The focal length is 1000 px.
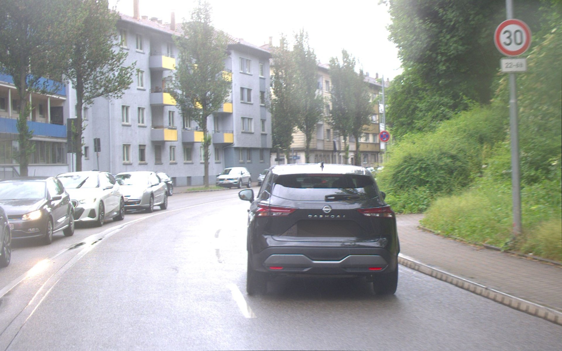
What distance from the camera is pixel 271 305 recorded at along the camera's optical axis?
11.4 m

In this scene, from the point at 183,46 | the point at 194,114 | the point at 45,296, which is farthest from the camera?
the point at 183,46

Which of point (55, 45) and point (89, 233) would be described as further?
point (55, 45)

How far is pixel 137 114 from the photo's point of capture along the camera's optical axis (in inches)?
2818

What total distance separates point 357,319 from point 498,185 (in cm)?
1336

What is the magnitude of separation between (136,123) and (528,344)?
63.8m

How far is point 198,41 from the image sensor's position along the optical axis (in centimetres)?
7037

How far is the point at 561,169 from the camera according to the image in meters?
22.7

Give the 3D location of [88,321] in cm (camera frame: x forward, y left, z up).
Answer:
(1035, 197, -153)

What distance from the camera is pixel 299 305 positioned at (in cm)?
1139

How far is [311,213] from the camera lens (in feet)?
36.4

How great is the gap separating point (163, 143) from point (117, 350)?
67.1m

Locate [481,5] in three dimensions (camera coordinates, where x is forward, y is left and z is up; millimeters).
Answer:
(40718, -8238, 6705)

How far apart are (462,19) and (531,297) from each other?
3076cm

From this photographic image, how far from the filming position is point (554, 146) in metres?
24.6

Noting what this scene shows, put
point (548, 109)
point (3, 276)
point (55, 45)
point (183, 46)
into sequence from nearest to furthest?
point (3, 276), point (548, 109), point (55, 45), point (183, 46)

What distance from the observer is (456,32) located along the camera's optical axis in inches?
1660

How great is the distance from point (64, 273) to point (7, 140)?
114 ft

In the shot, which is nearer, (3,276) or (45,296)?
(45,296)

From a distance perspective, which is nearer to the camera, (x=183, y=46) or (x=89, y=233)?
(x=89, y=233)

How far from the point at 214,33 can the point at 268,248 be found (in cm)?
6002

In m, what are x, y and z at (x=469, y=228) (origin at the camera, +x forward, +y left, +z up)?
(19.17, -3.63, -1.07)

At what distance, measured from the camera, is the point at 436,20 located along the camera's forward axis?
42.9 meters
